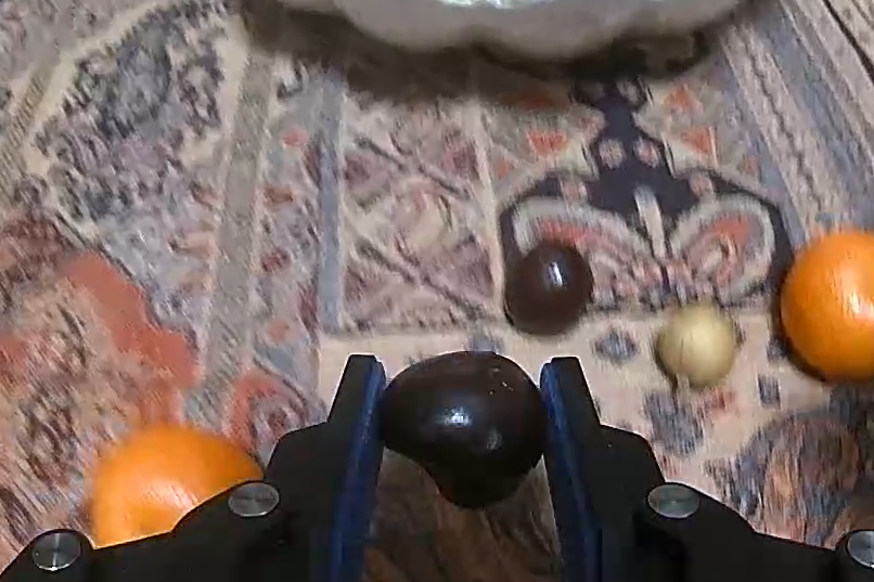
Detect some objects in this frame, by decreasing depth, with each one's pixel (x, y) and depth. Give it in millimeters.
small dark brown fruit: [549, 288], 181 mm
small yellow oval fruit: [697, 346], 172 mm
orange fruit: [149, 479], 127 mm
small dark brown fruit: [474, 422], 102 mm

